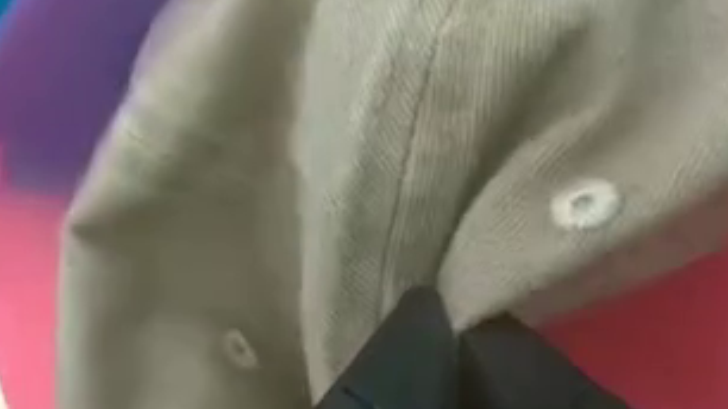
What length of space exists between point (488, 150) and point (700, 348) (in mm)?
96

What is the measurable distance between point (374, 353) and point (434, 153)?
0.100 feet

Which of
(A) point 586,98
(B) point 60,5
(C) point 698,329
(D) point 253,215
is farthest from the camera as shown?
(B) point 60,5

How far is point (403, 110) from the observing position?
0.101 m

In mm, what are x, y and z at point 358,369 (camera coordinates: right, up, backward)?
(-1, -17, -77)

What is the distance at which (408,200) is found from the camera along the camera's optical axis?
0.102 m

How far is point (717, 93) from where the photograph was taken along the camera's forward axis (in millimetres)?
96

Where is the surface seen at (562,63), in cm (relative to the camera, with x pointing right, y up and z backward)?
(2.6, 1.8, -10.0)

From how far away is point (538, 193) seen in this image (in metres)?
0.097

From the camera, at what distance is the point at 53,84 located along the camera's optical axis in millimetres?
244

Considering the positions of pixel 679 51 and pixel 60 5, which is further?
pixel 60 5

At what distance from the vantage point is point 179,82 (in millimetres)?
127

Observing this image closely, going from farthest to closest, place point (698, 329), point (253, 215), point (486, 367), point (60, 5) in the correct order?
point (60, 5), point (698, 329), point (253, 215), point (486, 367)

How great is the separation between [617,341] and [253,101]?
0.104 meters

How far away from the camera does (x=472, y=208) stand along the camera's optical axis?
101 mm

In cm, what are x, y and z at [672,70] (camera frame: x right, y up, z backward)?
(4.0, 1.7, -9.8)

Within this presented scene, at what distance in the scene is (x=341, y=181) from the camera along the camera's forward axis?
10.5 cm

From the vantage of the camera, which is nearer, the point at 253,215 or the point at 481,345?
the point at 481,345

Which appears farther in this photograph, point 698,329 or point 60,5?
point 60,5

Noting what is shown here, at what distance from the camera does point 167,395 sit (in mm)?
137

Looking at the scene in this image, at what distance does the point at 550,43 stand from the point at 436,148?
0.020 metres
